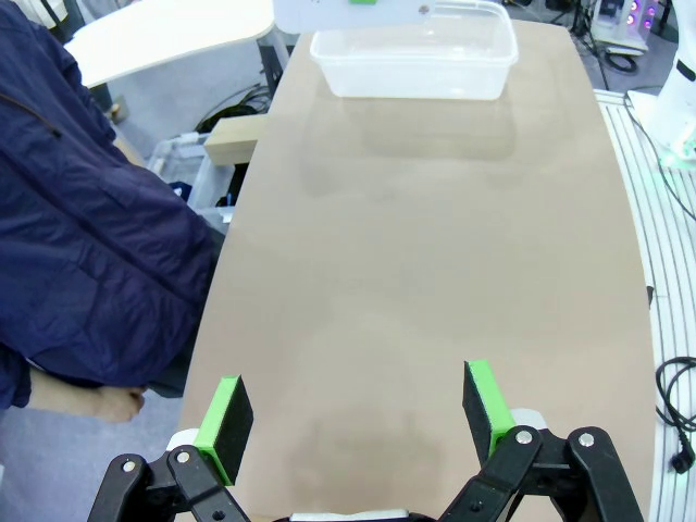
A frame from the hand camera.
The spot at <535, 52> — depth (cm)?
64.7 cm, roughly.

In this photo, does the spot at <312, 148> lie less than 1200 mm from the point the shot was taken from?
Yes.

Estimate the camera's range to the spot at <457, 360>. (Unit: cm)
Somewhere near 43.6 cm.

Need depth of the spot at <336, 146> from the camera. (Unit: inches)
I'd say 23.7 in.

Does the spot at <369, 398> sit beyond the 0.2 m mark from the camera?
Yes.

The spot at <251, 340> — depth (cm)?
Its depth is about 48.4 cm.

